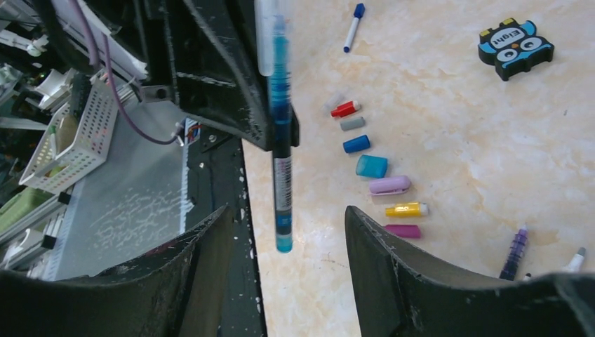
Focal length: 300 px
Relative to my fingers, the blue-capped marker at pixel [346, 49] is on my right.
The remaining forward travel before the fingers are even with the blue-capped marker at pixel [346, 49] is 38.5 centimeters.
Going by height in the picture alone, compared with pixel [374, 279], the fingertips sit higher.
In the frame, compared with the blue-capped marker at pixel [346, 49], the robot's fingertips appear lower.
